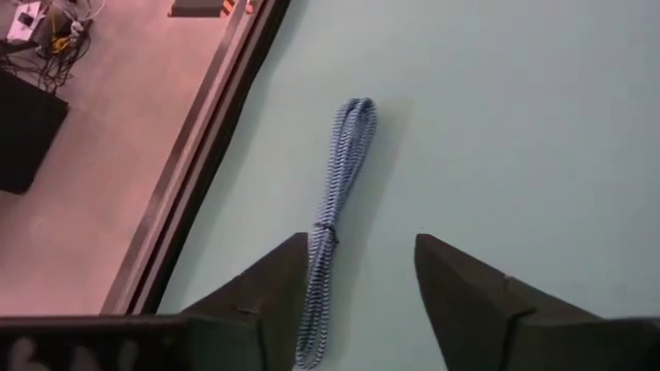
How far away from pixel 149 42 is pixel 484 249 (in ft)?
7.706

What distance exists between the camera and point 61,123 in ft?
6.767

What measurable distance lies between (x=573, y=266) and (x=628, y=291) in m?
0.022

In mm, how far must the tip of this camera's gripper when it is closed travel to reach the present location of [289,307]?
39

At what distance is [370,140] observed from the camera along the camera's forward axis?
0.219 m

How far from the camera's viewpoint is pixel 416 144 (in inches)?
8.15

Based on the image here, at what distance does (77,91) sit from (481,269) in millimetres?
2720

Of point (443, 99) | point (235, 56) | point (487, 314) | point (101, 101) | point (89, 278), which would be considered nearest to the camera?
point (487, 314)

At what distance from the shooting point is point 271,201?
234mm

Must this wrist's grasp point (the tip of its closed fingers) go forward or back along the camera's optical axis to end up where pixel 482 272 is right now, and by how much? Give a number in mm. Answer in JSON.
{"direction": "back", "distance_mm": 33}

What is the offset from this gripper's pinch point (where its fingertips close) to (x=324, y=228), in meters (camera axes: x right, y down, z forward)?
(-0.015, 0.004, 0.089)

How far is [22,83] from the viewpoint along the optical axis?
74.61 inches

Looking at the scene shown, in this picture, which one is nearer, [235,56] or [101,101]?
[235,56]

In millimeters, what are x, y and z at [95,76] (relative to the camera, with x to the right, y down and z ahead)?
(-1507, -713, 2096)

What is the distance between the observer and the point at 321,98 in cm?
24.6

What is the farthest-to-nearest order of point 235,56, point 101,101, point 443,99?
point 101,101 > point 235,56 > point 443,99

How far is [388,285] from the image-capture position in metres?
0.187

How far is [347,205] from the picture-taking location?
0.212 m

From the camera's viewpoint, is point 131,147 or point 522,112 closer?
point 522,112

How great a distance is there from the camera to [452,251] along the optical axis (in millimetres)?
90

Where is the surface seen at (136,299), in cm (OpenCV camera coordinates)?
(-14.2, 8.0, 23.9)

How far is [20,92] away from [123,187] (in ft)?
3.091

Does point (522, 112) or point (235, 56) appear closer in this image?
point (522, 112)

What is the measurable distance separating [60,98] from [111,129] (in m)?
0.565

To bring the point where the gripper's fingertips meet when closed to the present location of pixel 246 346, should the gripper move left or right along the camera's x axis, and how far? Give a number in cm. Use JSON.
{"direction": "left", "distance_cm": 2.3}

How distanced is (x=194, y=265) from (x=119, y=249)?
1.591 metres

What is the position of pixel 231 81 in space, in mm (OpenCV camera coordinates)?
(-81, -85, 265)
